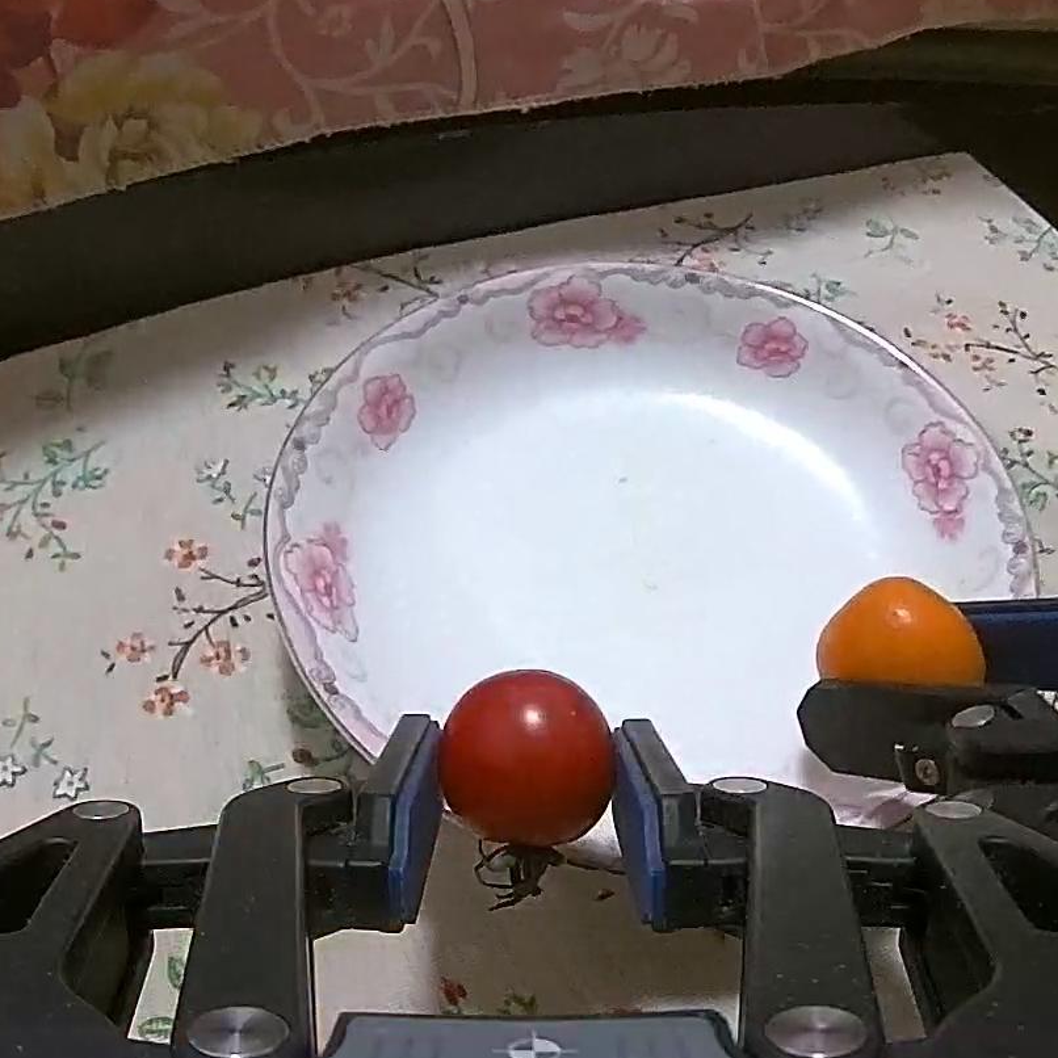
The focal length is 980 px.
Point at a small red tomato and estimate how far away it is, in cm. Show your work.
Pixel: (524, 739)
Edge pixels: (526, 671), (526, 846)
Apparent size = 846 − 671 = 175 px
True size ≈ 2.6 cm
Depth = focal length × true size ÷ apparent size = 980 × 2.6 ÷ 175 = 14.6 cm
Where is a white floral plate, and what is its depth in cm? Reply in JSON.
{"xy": [626, 478], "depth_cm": 26.1}
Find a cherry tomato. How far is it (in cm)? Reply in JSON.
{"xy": [897, 633], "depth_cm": 17.3}
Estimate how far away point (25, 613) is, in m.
0.23
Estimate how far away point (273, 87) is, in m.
0.27
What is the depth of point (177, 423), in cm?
27.9
